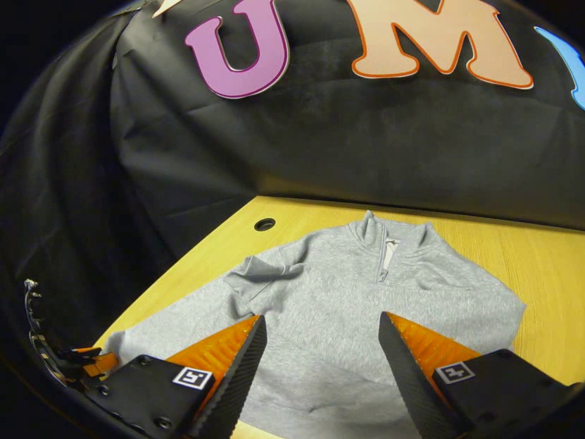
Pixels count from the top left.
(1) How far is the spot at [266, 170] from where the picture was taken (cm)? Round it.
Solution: 55 cm.
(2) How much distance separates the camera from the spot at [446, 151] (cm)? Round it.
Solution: 34 cm.
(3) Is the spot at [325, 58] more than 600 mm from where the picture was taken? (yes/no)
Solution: No.
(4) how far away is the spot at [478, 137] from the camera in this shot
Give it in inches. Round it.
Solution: 11 in.
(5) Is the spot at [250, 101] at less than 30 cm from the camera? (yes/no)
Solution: No.
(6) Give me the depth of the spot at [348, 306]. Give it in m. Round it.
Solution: 0.30 m.
